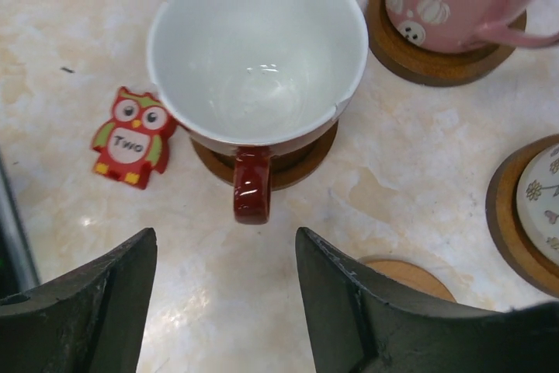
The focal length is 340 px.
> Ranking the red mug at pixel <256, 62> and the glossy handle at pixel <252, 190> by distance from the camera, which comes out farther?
red mug
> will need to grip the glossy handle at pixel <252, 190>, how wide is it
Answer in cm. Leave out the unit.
1.7
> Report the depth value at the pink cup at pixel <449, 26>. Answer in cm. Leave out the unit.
20.9
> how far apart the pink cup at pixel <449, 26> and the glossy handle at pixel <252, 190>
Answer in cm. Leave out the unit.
17.0
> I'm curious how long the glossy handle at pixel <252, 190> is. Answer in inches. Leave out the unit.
1.5
